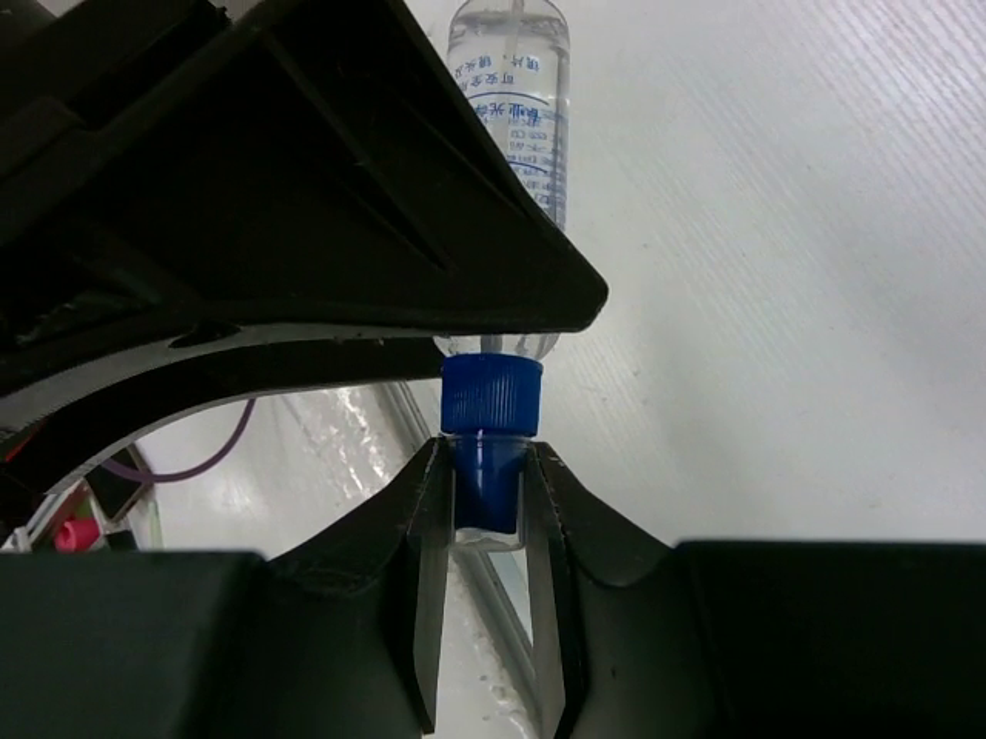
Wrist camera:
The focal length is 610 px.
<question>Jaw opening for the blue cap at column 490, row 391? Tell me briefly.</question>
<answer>21 millimetres or so.</answer>
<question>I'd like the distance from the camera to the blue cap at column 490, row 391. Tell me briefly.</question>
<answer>Somewhere near 128 millimetres.</answer>
